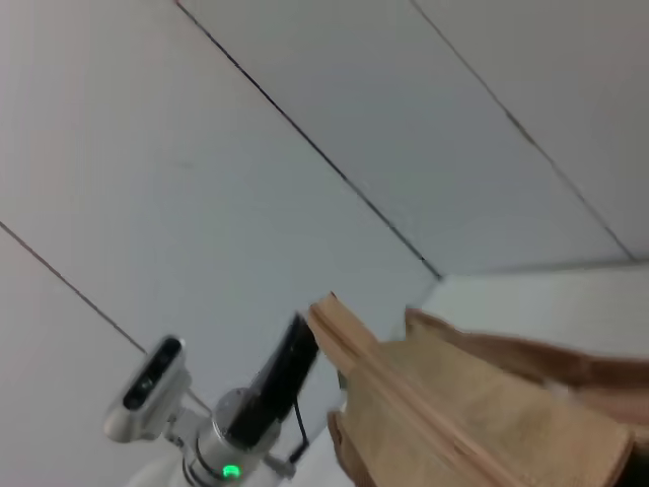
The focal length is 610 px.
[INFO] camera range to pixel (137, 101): 0.897 m
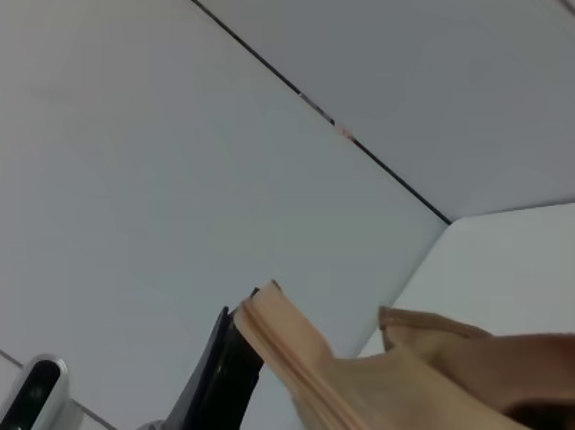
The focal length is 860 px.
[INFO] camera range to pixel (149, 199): 0.896 m
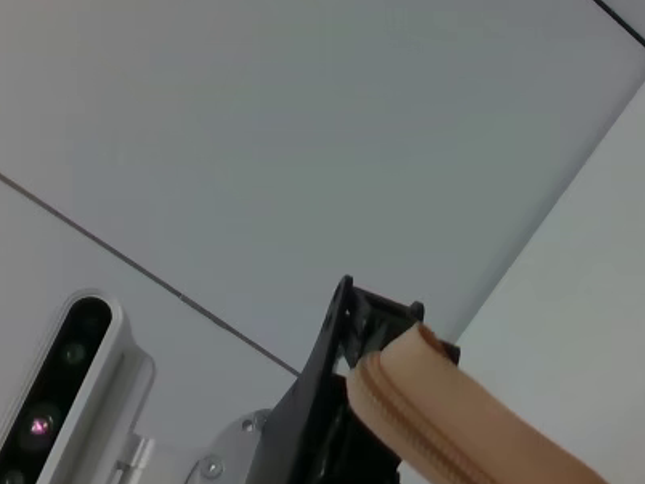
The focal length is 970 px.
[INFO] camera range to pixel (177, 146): 0.748 m
